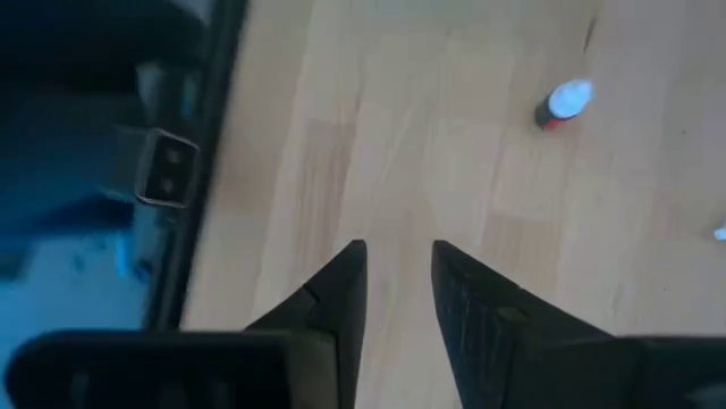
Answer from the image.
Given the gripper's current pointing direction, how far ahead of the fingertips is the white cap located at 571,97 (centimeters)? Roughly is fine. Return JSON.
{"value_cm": 11}
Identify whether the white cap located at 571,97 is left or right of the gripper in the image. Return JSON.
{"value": "right"}
